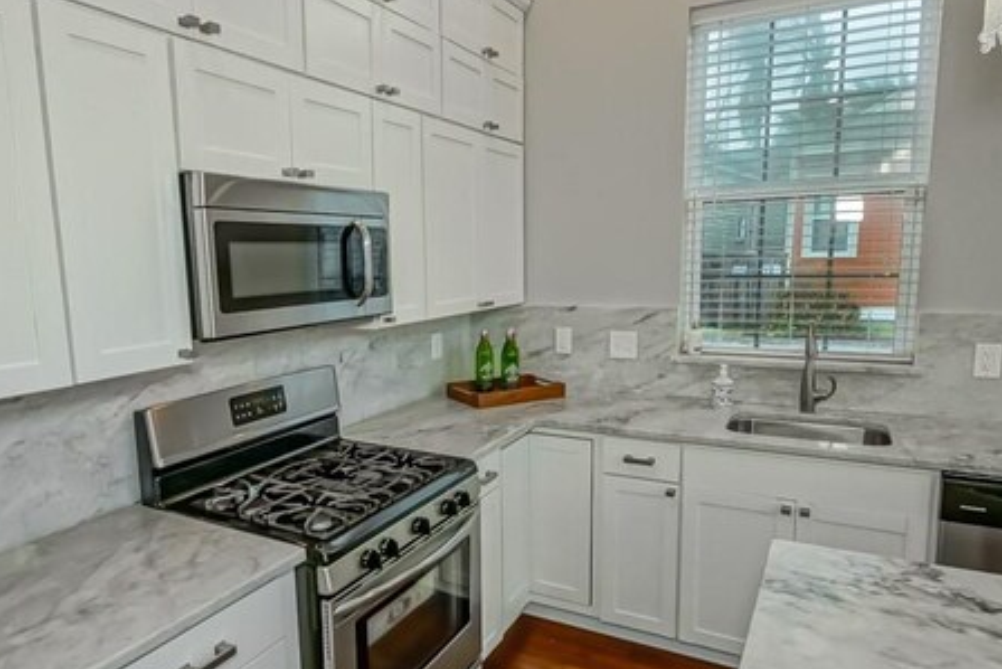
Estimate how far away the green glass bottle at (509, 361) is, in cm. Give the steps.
Edge pixels: (510, 328), (510, 388)
Physical size: about 28.8 cm
Size in pixels = 388 - 328 = 60 px
Focal length: about 660 px
Distance = focal length * physical size / size in pixels = 660 * 28.8 / 60 = 316.8 cm
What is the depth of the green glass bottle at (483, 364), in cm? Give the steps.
Edge pixels: (486, 330), (484, 391)
Physical size: about 28.7 cm
Size in pixels = sqrt((486 - 484)^2 + (391 - 330)^2) = 61 px
Distance = focal length * physical size / size in pixels = 660 * 28.7 / 61 = 310.5 cm
